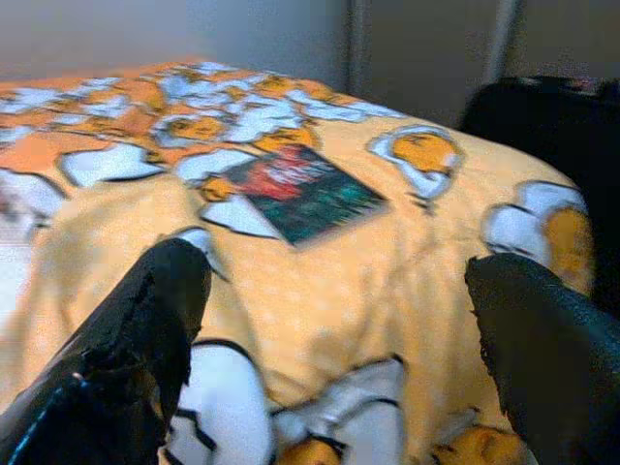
Quick check: how far is the yellow blanket at [387, 272] from the spot at pixel [96, 247]?
About 27.7 cm
Estimate the camera's range to the yellow blanket at [387, 272].
About 39.9 cm
Depth estimate for the spot at pixel [88, 276], please.
About 33.0 cm
I want to know how far the spot at pixel [113, 309] is from the camera.
About 6.7 cm
